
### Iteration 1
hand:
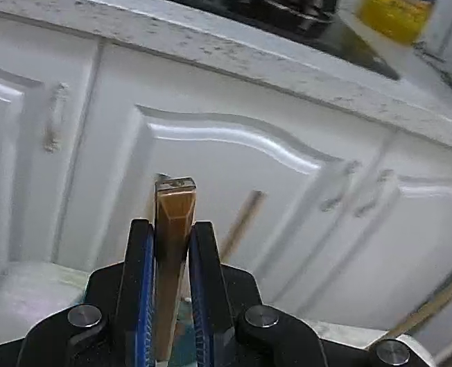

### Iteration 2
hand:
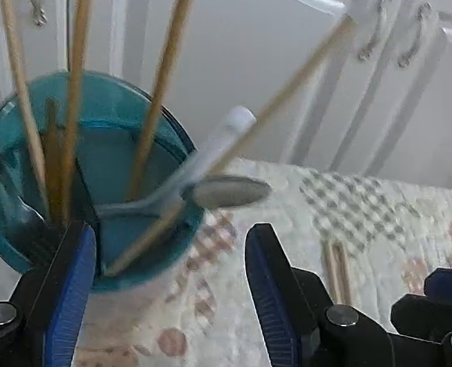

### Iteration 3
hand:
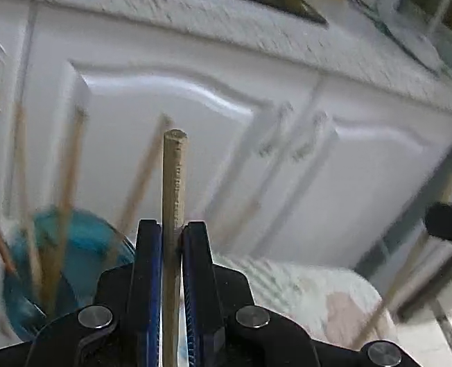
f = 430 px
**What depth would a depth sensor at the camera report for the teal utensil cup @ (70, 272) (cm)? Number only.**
34.0

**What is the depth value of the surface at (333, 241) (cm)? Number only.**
100.5

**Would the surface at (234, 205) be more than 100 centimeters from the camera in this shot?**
no

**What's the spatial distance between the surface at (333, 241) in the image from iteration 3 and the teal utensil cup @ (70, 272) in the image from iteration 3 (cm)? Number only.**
77.3

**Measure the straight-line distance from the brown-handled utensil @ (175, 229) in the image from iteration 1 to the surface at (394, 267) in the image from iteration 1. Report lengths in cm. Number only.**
85.2

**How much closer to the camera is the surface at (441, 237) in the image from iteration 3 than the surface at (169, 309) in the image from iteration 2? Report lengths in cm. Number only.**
8.9

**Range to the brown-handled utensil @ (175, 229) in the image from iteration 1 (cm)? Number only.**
11.0

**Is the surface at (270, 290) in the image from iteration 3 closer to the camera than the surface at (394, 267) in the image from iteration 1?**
yes

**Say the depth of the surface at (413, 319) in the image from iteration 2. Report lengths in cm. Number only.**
16.4

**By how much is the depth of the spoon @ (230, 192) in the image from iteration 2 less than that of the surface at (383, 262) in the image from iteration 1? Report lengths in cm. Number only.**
63.6

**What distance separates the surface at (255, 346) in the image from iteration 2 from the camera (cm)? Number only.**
28.8

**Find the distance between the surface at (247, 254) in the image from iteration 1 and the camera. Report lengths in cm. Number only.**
74.7

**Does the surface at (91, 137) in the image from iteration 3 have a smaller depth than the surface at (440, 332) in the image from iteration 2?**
no

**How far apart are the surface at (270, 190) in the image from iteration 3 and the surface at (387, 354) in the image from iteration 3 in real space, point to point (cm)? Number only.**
73.3

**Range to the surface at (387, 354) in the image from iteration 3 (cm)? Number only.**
7.3

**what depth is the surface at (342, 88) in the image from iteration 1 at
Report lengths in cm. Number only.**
52.5

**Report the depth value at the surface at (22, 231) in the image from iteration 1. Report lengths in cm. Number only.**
65.0

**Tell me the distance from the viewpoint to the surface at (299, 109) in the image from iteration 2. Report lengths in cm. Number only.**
63.2

